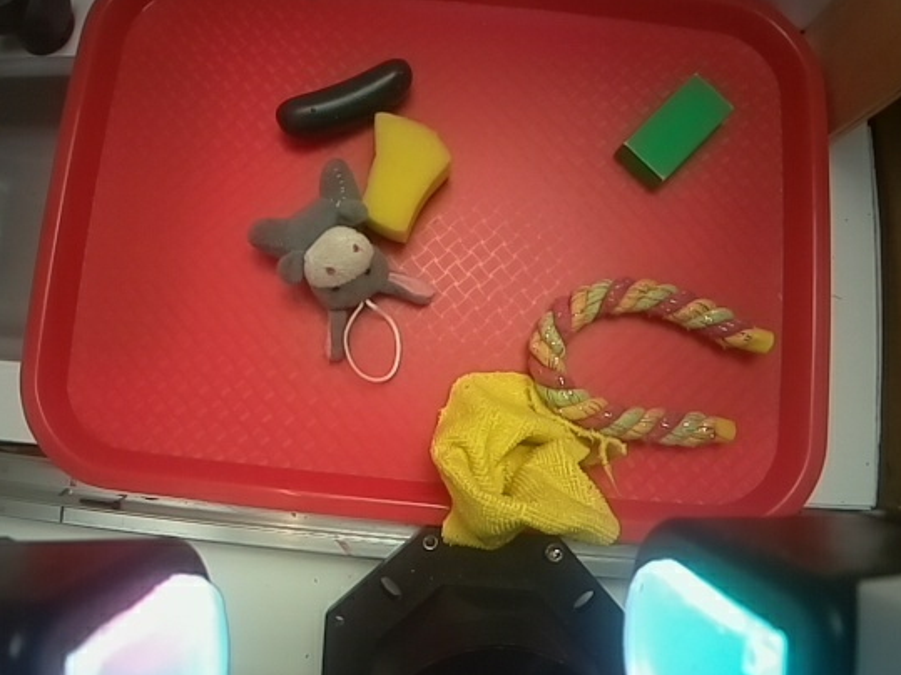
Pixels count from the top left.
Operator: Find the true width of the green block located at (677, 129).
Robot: 0.028 m
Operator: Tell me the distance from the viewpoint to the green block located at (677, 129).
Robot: 0.281 m
